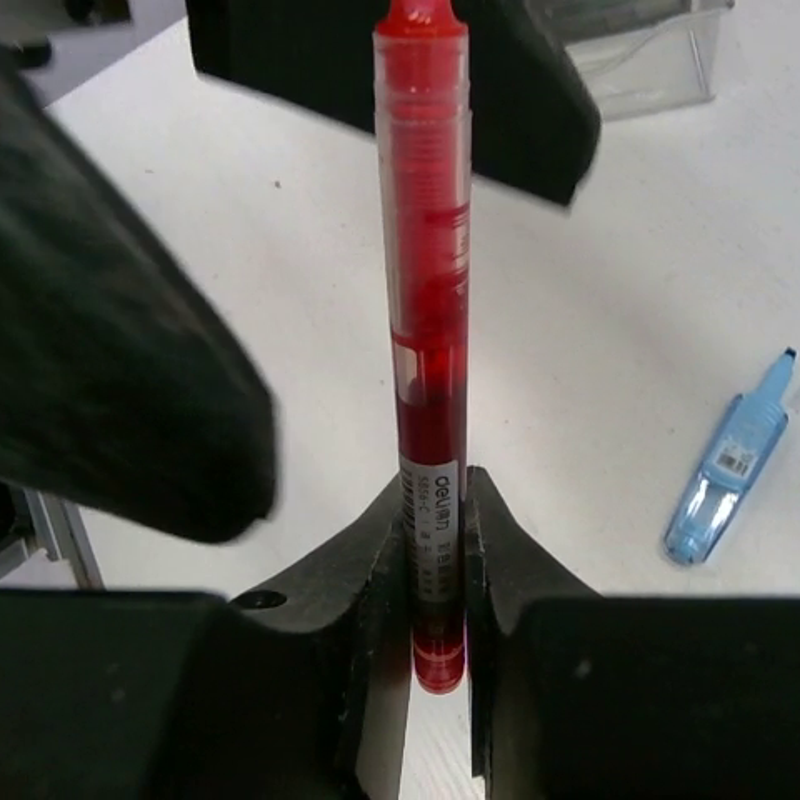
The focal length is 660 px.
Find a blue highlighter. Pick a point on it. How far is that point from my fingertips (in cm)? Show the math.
Where the fingertips would meet: at (444, 482), depth ≈ 14.9 cm
Blue highlighter: at (750, 429), depth ≈ 29.8 cm
Ahead = object depth - fingertip depth = 29.8 - 14.9 = 14.9 cm
Right of the fingertips ≈ 13.4 cm
Down from the fingertips ≈ -0.8 cm
Distance = √(ahead² + right² + down²) = √(14.9² + 13.4² + (-0.8)²) = 20.1 cm
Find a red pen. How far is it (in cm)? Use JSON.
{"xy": [422, 42], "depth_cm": 6.0}
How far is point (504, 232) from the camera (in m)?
0.393
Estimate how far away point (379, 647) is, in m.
0.078
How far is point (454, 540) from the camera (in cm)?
10.0
